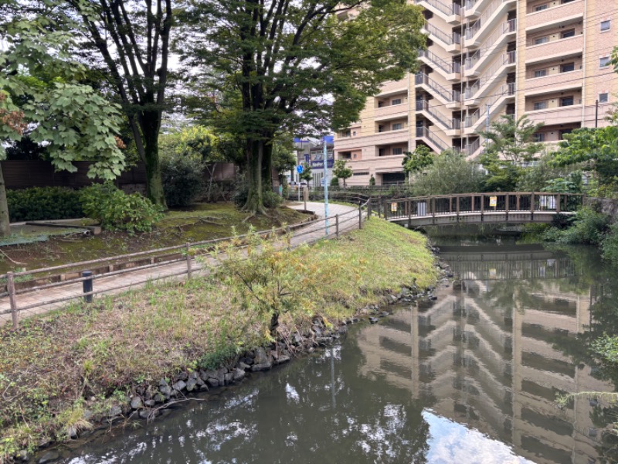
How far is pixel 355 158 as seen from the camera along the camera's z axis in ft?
164

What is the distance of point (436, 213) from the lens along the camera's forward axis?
79.0 feet

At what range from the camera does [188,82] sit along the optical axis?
1795cm

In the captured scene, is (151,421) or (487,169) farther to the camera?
(487,169)

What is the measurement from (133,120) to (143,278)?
849cm

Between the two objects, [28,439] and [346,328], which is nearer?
[28,439]

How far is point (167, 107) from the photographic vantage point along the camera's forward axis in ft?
53.4

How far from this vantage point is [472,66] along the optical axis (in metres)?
39.1

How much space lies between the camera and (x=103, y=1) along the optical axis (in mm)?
14742

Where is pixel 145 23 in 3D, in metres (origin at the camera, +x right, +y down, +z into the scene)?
(-5.99, -7.64, 16.56)

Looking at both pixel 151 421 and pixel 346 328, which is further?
pixel 346 328

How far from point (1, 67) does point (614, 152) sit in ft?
58.4

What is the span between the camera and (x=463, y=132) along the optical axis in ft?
131

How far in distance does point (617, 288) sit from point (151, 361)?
14876mm

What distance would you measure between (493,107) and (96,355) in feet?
121

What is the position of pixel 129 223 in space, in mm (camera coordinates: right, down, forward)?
(-5314, -263, 13359)

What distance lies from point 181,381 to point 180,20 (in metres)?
12.3

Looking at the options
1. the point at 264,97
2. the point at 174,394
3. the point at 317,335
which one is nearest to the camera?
the point at 174,394

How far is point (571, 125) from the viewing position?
110 feet

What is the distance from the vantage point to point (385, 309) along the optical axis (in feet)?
41.8

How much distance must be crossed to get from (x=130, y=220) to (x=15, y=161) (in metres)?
7.04

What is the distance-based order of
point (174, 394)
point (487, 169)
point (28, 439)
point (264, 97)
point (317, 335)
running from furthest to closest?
point (487, 169) → point (264, 97) → point (317, 335) → point (174, 394) → point (28, 439)

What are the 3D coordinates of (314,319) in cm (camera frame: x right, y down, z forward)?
(12, 205, 1066)
